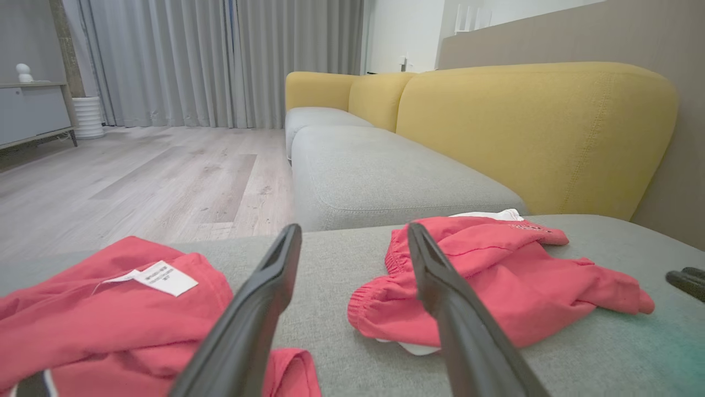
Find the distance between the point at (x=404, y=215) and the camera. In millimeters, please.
576 mm
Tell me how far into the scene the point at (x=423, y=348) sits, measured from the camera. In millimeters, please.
203 mm
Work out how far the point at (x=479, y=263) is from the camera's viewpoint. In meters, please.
0.244 m
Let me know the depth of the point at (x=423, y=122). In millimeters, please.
1285 mm
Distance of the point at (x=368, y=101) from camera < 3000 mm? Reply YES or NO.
YES
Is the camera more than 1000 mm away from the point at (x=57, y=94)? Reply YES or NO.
YES
